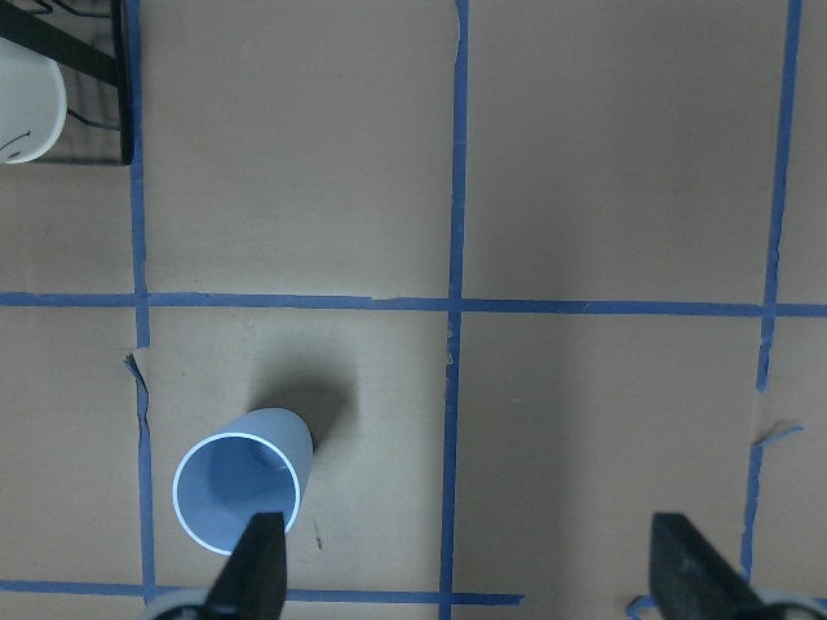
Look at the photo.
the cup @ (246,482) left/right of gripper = left
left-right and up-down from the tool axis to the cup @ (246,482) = left: 14.3 centimeters; down: 10.3 centimeters
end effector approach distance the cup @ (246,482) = 28.0 centimeters
